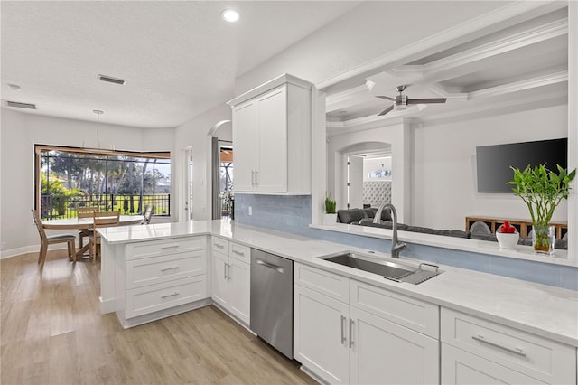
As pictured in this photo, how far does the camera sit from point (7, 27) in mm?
2658

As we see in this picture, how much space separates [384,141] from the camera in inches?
252

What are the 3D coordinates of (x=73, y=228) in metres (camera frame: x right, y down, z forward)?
(-3.60, 0.60, 4.86)

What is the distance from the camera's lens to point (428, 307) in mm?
1360

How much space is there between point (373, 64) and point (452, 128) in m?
4.26

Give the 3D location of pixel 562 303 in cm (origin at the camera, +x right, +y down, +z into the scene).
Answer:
(118, 48, 126)

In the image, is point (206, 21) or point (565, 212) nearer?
point (206, 21)

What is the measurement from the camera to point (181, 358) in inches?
91.1

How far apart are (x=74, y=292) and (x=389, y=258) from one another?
3.93 meters

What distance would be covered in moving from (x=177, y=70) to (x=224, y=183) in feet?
15.6

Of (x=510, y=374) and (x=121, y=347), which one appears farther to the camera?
(x=121, y=347)

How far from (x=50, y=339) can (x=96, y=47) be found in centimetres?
285

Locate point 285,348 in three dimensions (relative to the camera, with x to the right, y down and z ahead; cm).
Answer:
(-2, 118, 220)

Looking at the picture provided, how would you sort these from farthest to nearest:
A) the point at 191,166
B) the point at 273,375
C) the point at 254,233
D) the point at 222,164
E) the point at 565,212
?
the point at 222,164, the point at 191,166, the point at 565,212, the point at 254,233, the point at 273,375

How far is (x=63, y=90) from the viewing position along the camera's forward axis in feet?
14.4

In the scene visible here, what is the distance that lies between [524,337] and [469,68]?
3.56 m

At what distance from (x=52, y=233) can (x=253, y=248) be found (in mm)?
5978

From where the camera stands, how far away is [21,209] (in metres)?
5.83

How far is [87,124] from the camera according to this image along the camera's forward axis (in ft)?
21.5

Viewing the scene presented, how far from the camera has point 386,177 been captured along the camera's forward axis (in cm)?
827

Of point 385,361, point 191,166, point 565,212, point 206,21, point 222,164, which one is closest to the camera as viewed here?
point 385,361

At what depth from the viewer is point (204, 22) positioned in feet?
8.54
